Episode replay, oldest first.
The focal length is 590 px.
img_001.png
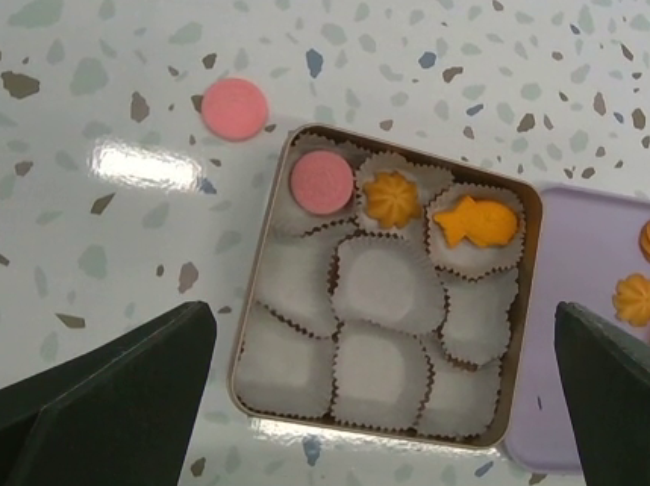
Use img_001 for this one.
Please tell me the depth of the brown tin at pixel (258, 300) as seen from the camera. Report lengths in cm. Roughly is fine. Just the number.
40
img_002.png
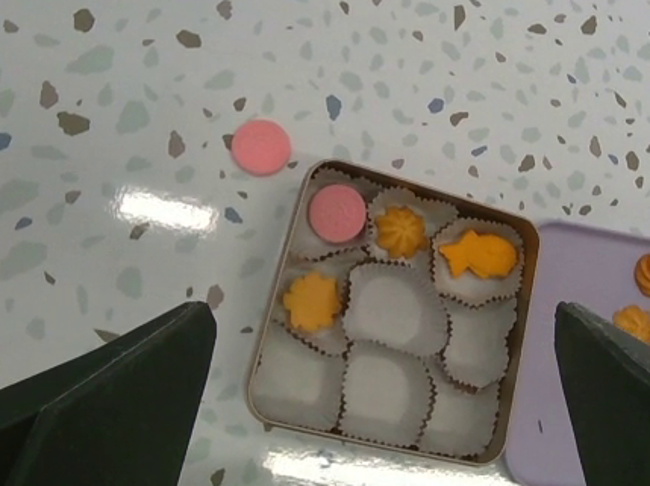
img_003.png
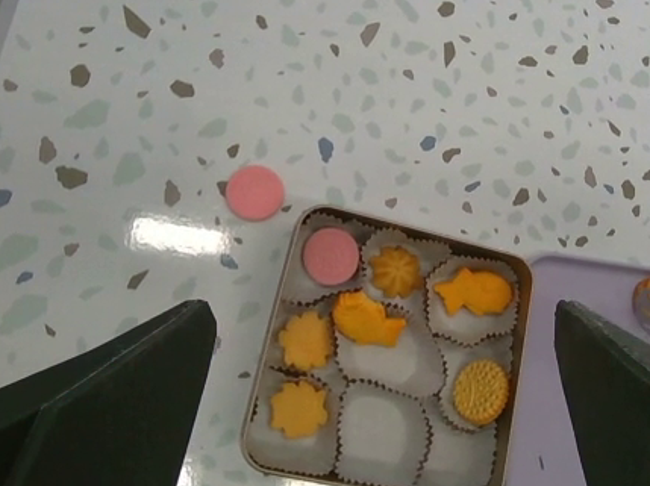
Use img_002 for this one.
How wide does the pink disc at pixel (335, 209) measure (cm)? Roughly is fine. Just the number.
4
